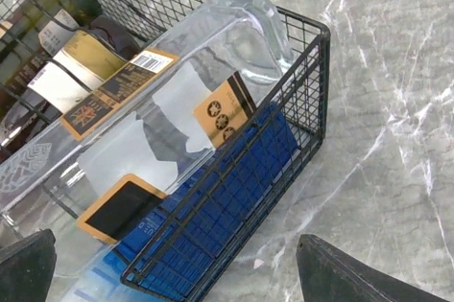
end effector tip to the wine bottle near [25, 42] distance:
14.8 inches.
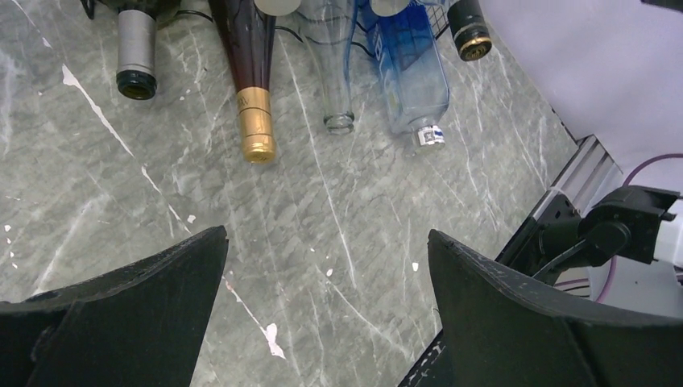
end effector tip to the blue-tinted bottle near [402, 42] distance:
12.6 inches.
